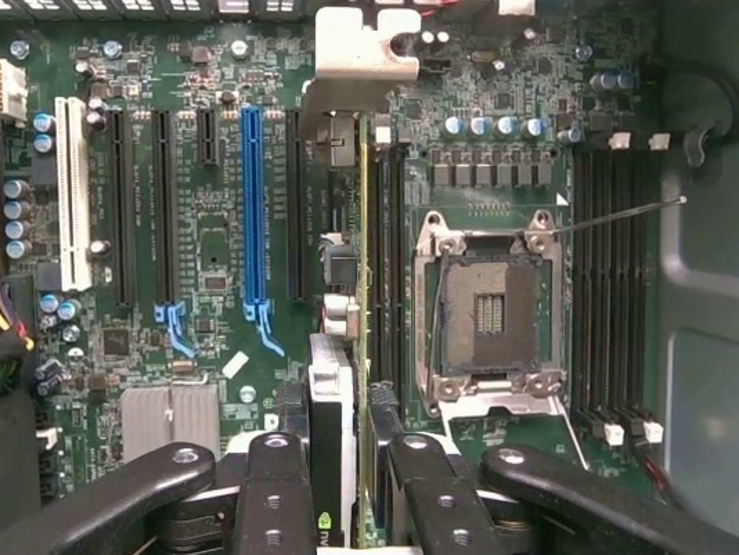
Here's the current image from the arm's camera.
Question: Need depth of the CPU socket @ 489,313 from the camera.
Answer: 0.271 metres

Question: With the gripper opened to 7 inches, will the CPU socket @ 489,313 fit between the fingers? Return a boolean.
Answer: True

